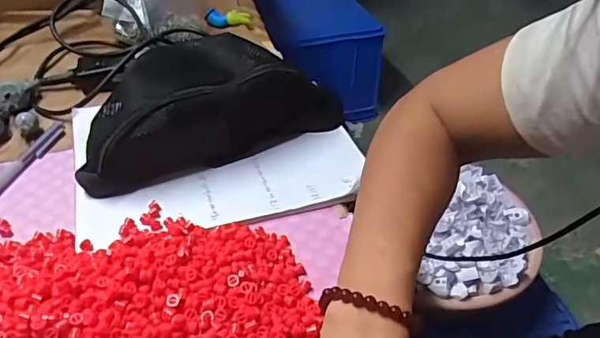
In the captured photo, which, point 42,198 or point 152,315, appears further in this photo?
point 42,198

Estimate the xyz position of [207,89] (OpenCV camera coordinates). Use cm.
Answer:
(-9.5, -8.1, 53.0)

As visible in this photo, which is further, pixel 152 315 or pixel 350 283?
pixel 152 315

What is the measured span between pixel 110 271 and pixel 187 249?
6.2 centimetres

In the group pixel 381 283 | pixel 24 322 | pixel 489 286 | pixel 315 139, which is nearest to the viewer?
pixel 381 283

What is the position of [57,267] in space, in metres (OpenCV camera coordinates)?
(-0.198, 0.080, 0.423)

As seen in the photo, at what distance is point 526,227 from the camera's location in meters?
0.908

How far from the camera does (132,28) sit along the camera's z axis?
79.0 centimetres

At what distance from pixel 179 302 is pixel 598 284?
155.7 cm

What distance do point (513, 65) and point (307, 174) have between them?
0.261 meters

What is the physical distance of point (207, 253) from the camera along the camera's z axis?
1.407 ft

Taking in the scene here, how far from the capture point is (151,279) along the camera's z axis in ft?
1.321

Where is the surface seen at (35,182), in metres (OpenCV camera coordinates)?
(-0.282, 0.015, 0.553)

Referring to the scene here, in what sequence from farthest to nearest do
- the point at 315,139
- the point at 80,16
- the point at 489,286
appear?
the point at 80,16 → the point at 489,286 → the point at 315,139

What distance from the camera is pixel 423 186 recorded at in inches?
14.52

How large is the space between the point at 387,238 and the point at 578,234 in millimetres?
1503

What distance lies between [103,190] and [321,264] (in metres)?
0.232

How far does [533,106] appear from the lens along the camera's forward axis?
321 mm

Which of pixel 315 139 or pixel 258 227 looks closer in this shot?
pixel 258 227

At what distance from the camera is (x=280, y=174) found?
0.543m

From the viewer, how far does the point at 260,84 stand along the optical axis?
0.552 m

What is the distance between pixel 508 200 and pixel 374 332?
27.88 inches

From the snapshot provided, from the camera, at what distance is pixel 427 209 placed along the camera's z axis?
1.200 feet
